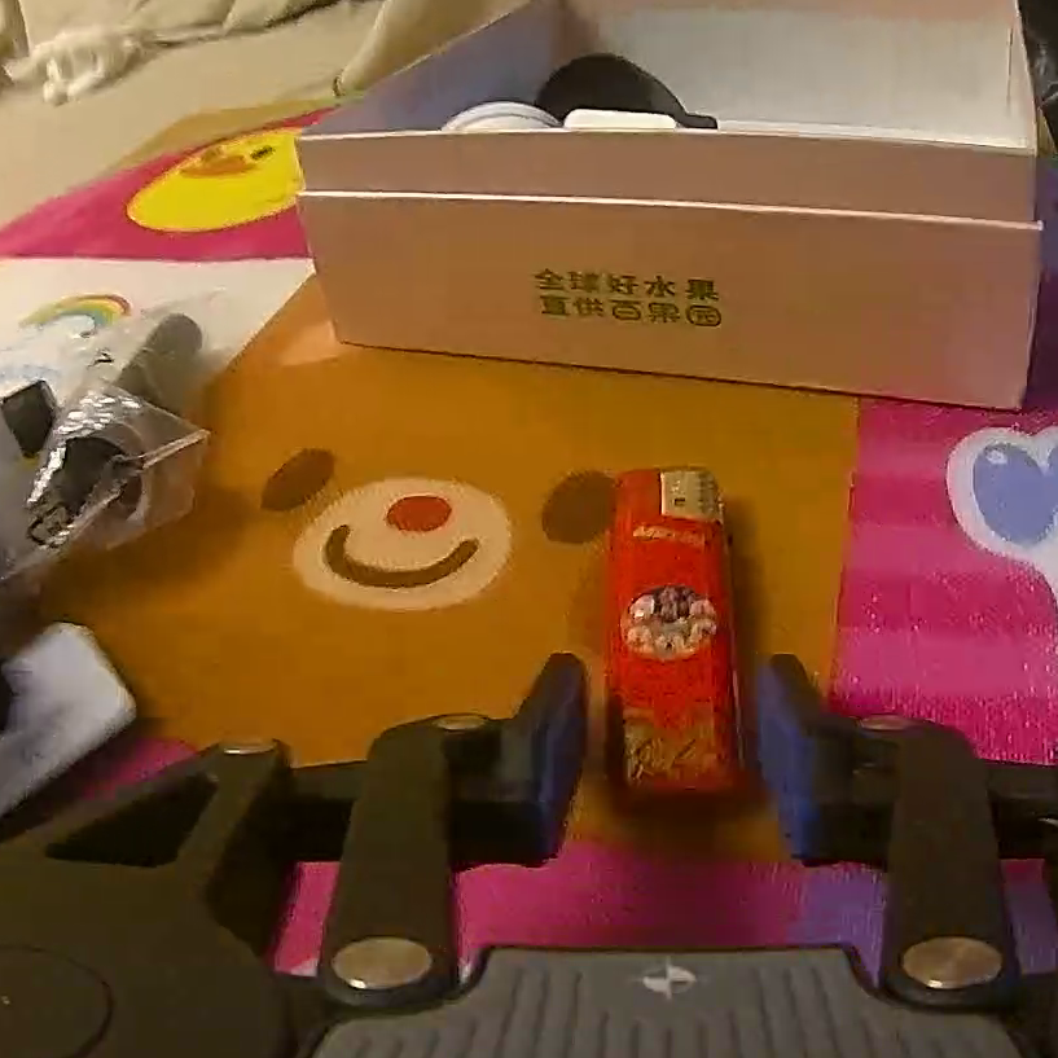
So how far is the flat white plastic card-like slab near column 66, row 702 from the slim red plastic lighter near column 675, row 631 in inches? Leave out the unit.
4.9
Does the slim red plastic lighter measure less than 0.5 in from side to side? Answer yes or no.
No.
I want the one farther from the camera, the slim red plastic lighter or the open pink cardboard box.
open pink cardboard box
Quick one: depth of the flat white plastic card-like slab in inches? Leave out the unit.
6.5
